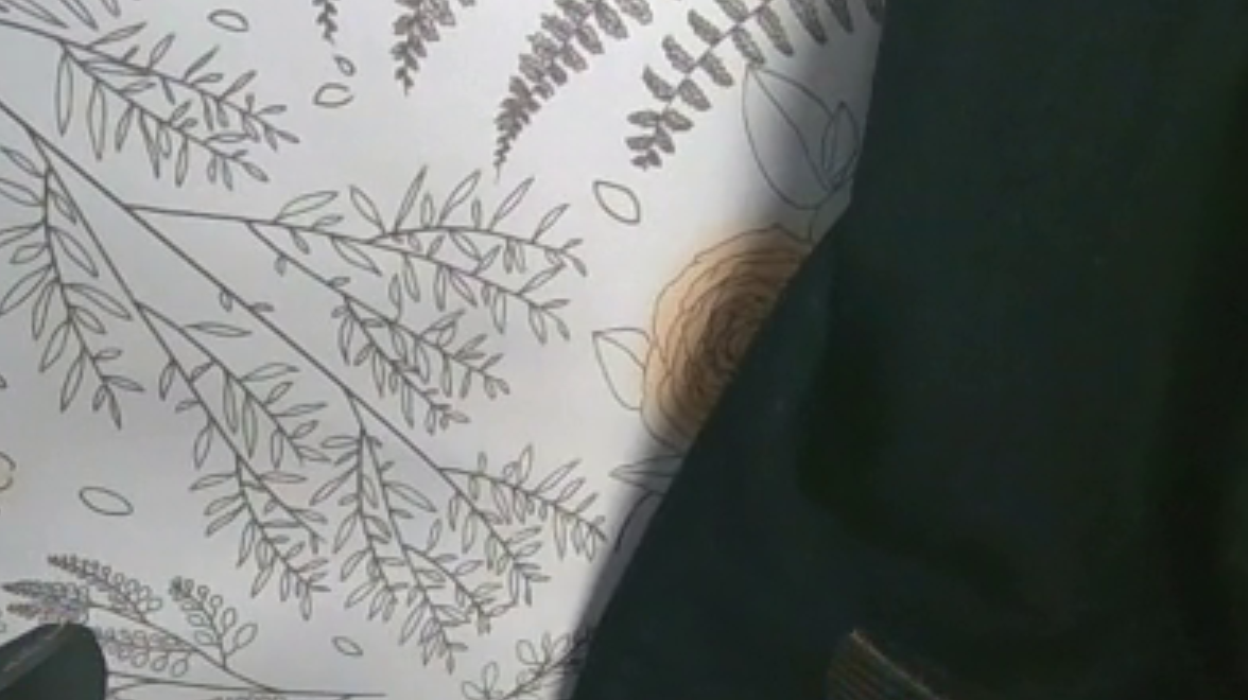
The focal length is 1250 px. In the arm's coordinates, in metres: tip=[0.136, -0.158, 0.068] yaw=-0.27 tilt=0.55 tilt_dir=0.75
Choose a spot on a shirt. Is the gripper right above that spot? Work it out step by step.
Shirt: pixel (1128, 214)
Where the gripper would land: (352, 492)
Offset right in the picture: about 0.131 m
Offset up in the picture: about 0.038 m
Picture right, in the arm's axes = (cos(yaw), sin(yaw)) = (cos(-0.27), sin(-0.27)) = (0.964, -0.267)
Picture up, in the arm's axes = (-sin(yaw), cos(yaw)) = (0.267, 0.964)
Move = offset right * picture right + offset up * picture up = 0.131 * (0.964, -0.267) + 0.038 * (0.267, 0.964) = (0.136, 0.002) m
Target = tip + move = (0.136, -0.158) + (0.136, 0.002) = (0.272, -0.156) m
Length of the move = sqrt(0.136^2 + 0.002^2) = 0.136 m
Lined up (within 0.02 m)? 0.136 >= 0.02, so no
